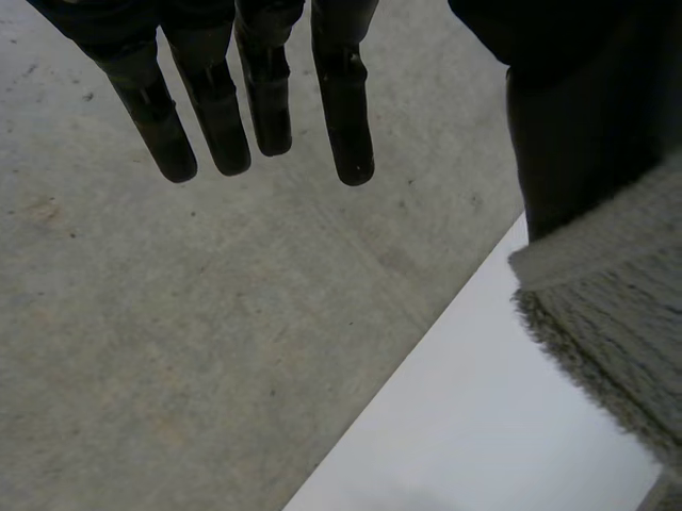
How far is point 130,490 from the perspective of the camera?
1.369ft

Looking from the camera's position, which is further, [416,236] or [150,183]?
[416,236]

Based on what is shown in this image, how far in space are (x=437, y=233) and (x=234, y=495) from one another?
428 millimetres

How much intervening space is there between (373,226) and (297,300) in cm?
15.1

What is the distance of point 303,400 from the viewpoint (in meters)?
0.501

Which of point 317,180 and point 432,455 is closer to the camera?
point 432,455

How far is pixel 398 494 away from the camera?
35.3 centimetres

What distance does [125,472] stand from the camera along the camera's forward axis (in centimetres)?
41.8

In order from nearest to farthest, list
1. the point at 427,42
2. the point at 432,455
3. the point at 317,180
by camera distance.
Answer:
1. the point at 432,455
2. the point at 317,180
3. the point at 427,42

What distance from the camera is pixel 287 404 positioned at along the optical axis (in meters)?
0.493

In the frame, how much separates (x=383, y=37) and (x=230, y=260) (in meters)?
0.423

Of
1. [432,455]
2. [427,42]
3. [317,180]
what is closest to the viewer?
[432,455]

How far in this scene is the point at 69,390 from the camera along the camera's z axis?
1.350 feet

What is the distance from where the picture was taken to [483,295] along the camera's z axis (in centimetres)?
54.9

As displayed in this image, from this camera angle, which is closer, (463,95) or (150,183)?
(150,183)

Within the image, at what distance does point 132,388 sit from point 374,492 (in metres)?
0.266

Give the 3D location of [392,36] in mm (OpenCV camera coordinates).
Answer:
(79, -349, 652)

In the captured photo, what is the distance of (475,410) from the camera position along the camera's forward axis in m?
0.370

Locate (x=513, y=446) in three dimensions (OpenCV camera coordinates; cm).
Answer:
(12.6, 13.9, 30.7)

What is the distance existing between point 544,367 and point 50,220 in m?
0.496

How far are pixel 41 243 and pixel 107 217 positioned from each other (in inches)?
2.59

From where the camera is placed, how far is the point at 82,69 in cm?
46.3

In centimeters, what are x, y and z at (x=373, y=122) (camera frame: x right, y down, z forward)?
(4.6, -19.9, 61.0)
